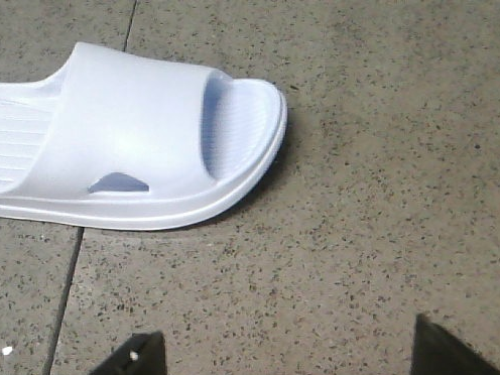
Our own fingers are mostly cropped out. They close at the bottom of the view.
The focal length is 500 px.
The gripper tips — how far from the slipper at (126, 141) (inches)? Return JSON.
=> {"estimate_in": 7.2}
